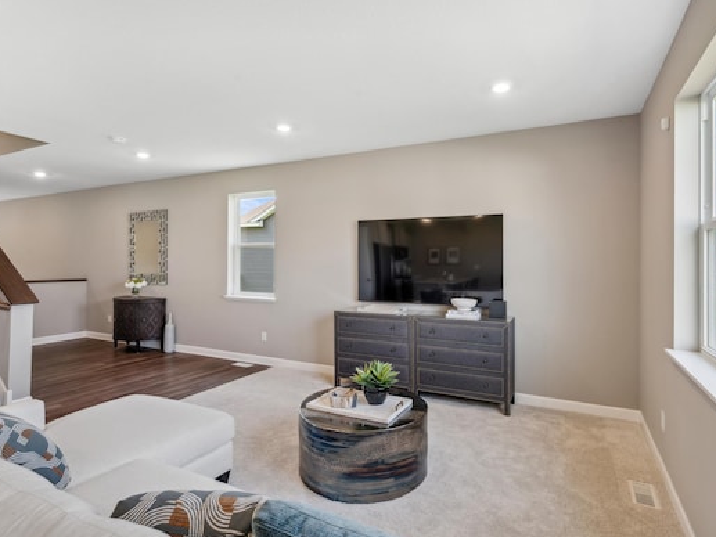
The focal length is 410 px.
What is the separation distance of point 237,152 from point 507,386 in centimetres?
360

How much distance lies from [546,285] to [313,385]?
246 cm

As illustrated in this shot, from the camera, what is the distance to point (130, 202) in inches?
248

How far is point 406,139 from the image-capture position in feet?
12.8

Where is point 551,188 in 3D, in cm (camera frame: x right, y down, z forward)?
(170, -70, 347)

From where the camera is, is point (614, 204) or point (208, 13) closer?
point (208, 13)

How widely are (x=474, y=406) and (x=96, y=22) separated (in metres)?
3.64

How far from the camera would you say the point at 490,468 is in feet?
8.14

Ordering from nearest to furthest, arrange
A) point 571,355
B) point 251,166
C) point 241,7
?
point 241,7, point 571,355, point 251,166

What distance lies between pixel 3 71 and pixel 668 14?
379 cm

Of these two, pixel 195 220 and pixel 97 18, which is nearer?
pixel 97 18

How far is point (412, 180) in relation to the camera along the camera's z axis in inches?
162

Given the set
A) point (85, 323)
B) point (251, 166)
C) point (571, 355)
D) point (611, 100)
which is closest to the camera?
point (611, 100)

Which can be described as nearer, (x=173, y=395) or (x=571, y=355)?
(x=571, y=355)

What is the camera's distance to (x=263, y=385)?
4.23 m

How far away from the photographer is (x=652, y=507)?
2048mm

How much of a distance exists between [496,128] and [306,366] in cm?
325

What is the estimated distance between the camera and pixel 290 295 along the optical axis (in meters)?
4.94

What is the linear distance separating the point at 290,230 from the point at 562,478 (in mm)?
3671

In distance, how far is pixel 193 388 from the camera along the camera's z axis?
13.8ft

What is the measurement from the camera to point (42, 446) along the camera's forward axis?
148cm

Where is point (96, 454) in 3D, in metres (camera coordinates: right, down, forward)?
(-1.13, 0.81, 1.83)

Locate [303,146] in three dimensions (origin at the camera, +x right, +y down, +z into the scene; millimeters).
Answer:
(-545, -1257, 4201)
